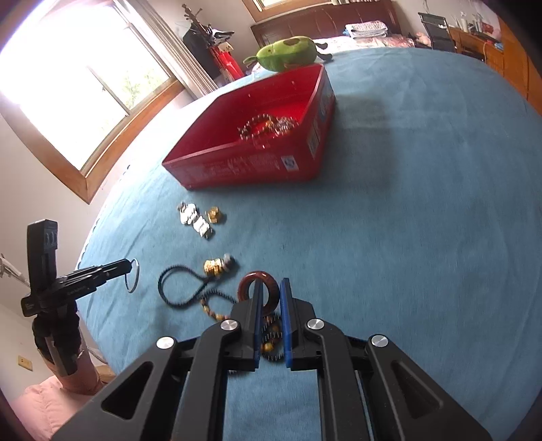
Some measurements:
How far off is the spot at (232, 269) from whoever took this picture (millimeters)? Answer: 220
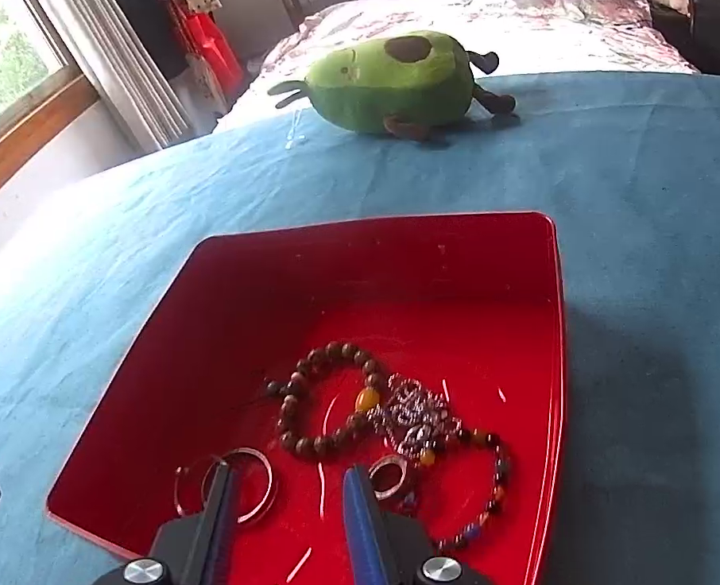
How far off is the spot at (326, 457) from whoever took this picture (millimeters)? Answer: 268
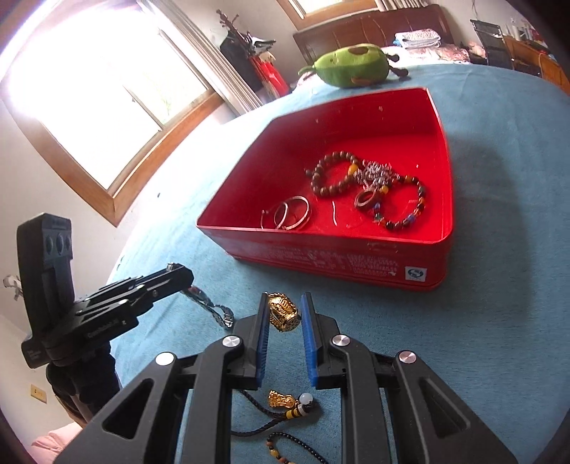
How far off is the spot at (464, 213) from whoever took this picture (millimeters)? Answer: 150
